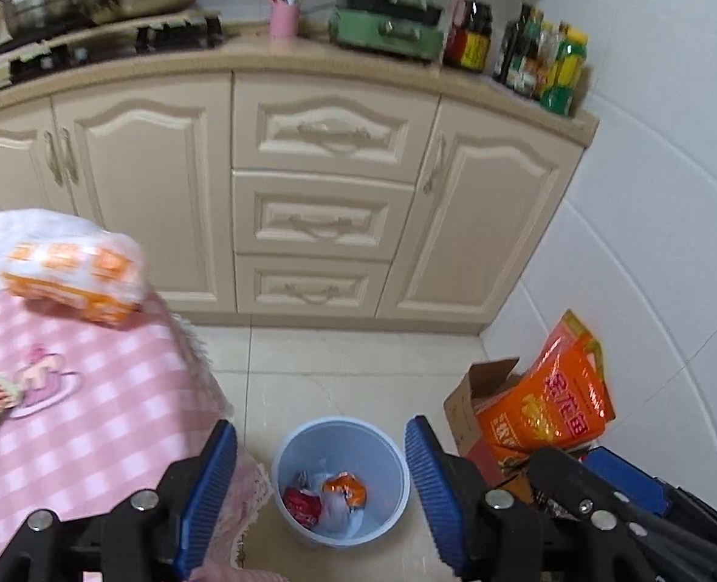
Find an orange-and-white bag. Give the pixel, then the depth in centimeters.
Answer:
[76,281], 17.7 centimeters

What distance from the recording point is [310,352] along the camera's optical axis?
3.589ft

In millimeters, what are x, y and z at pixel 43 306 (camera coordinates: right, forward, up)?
(-222, 196, -4)

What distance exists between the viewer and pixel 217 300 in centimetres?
99.6

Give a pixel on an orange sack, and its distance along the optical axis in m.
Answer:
(550, 400), 0.770 m

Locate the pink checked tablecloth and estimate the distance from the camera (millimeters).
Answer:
[73,430], 144 millimeters

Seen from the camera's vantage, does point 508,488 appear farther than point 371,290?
No

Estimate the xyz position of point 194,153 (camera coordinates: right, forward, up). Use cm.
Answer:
(-33.1, 68.9, 29.6)

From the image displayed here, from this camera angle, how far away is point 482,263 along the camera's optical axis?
102.1 cm

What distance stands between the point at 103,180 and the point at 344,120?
1.796 ft

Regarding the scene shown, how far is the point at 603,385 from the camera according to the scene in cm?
69.5

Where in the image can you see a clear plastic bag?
(337, 509)

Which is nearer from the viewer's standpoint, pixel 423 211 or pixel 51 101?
pixel 51 101

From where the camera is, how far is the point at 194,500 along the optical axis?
0.070 m

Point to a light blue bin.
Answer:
(394, 460)

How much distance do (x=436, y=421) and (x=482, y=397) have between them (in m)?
0.158

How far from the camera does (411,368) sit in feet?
3.699

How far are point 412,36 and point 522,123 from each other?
304mm

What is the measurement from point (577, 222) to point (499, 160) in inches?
10.24

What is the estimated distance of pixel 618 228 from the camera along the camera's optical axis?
689mm

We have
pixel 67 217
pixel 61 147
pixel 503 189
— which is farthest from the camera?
pixel 503 189

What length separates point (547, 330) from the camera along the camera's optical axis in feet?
3.050
